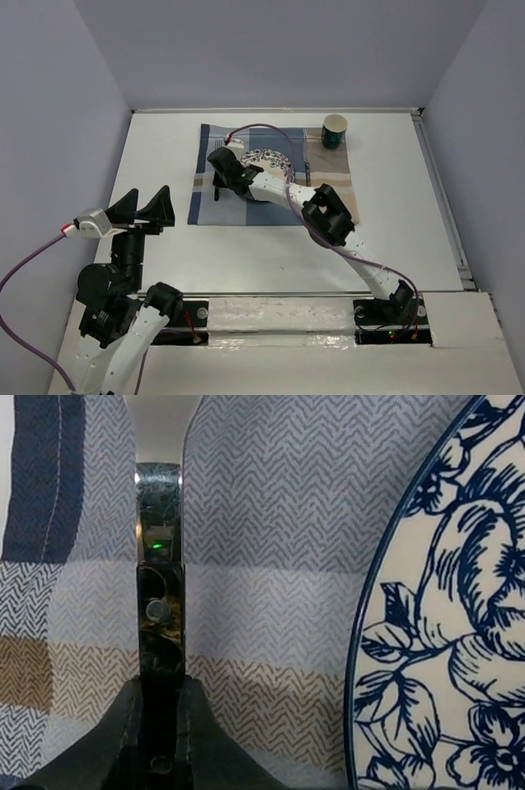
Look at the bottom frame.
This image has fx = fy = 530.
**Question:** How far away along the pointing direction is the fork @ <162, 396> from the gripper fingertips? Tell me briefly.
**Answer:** The remaining forward travel before the fingers are even with the fork @ <162, 396> is 0.037 m.

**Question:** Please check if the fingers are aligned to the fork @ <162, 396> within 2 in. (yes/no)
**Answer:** No.

